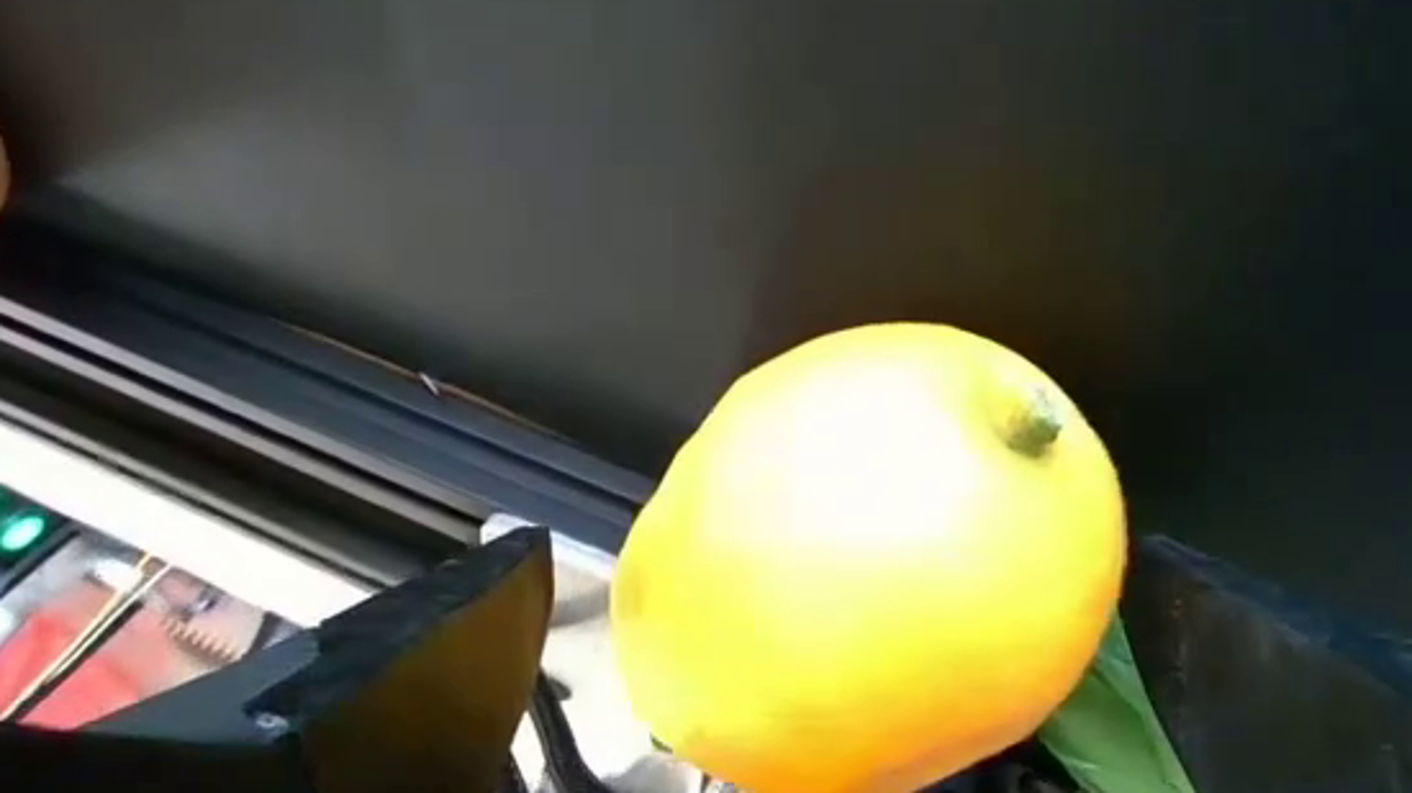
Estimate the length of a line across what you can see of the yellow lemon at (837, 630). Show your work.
Physical span ≈ 6.0 cm
Edges: (739, 787), (1013, 353)
Span in the image = sqrt((1013 - 739)^2 + (787 - 353)^2) = 513 px
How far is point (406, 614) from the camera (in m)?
0.079
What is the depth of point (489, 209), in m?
0.132
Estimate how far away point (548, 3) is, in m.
0.104
